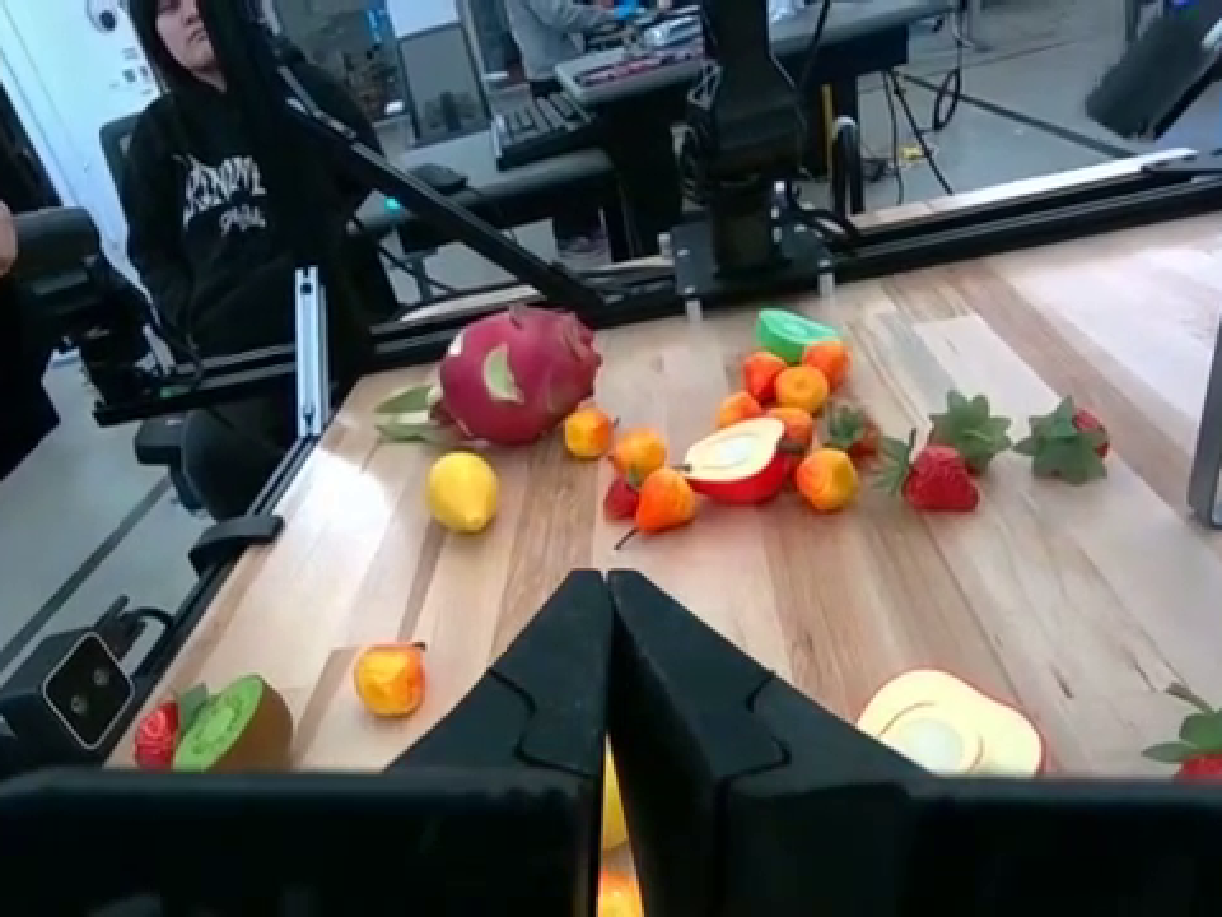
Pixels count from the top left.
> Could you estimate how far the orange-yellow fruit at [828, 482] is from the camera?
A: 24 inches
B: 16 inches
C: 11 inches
B
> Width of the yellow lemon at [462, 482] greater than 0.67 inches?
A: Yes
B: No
A
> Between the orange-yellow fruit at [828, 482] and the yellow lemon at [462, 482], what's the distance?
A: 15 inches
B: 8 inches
B
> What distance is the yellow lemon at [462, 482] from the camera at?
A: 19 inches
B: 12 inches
A
